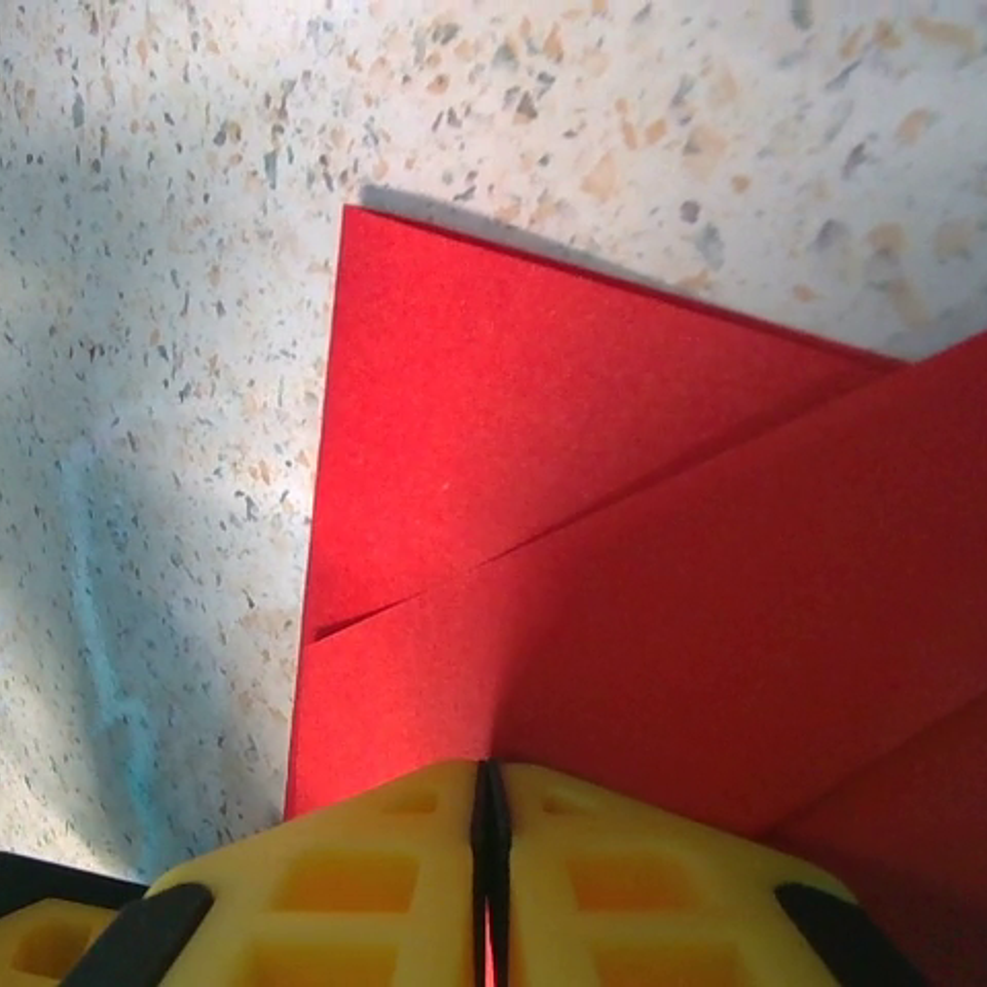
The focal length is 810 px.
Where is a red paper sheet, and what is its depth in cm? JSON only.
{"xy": [730, 638], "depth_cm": 6.7}
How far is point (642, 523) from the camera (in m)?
0.07
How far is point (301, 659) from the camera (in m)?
0.12
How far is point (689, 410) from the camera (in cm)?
6.6
